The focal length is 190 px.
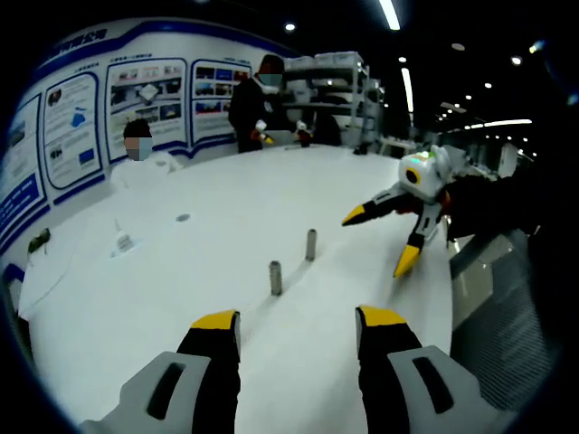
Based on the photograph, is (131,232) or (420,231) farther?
(131,232)

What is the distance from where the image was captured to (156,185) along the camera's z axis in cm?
66.6

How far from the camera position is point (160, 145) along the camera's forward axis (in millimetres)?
1556

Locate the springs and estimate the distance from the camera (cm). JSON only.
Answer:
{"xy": [275, 278], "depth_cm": 23.7}

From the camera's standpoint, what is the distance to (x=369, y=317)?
0.086 meters

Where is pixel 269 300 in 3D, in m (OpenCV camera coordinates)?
(-0.034, 0.108, 0.246)

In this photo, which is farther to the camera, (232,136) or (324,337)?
(232,136)

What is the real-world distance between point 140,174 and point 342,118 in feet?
10.958

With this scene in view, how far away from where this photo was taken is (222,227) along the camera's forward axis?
1.318ft

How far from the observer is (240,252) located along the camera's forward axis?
33.2 centimetres

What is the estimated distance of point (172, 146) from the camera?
1689mm

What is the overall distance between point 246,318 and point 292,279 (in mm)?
94

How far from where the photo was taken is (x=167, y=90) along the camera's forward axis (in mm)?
1332

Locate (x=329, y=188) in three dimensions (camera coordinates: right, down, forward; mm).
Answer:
(122, -114, 643)

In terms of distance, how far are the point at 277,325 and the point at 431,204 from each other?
0.919ft

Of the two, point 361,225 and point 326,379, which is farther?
point 361,225

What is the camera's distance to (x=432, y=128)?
385.5 centimetres

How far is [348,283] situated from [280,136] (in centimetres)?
149.4
